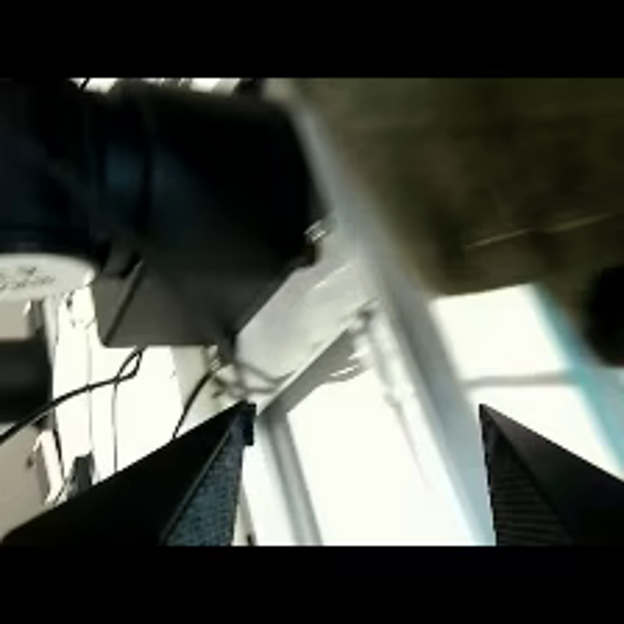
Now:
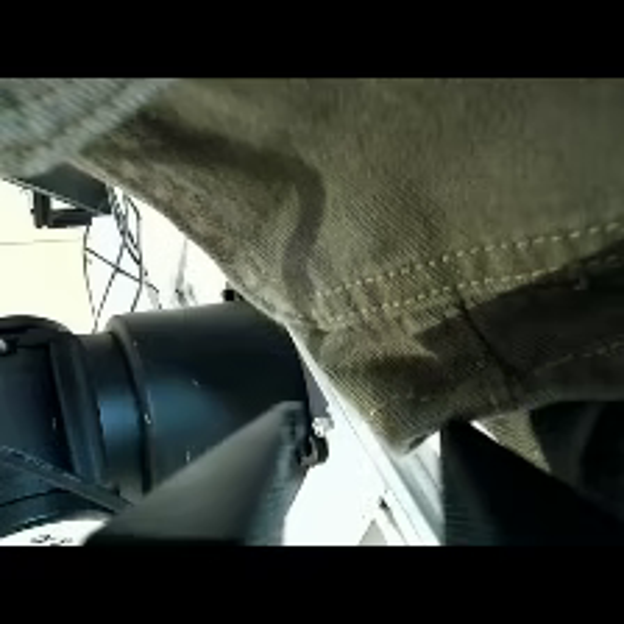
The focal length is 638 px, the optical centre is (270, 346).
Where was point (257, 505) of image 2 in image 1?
on the gripper
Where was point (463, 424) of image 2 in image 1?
on the gripper
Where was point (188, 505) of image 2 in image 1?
on the gripper
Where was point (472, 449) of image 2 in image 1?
on the gripper
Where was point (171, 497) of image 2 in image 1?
on the gripper
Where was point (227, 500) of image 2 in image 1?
on the gripper
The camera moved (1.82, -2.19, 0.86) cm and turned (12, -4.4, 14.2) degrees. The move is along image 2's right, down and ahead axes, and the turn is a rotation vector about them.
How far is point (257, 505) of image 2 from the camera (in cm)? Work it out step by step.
Same point in image 1: it moves with the camera, so can't triangulate
Depth by eye ≈ 12.9 cm
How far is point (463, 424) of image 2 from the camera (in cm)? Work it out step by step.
Same point in image 1: it moves with the camera, so can't triangulate
Depth by eye ≈ 14.5 cm
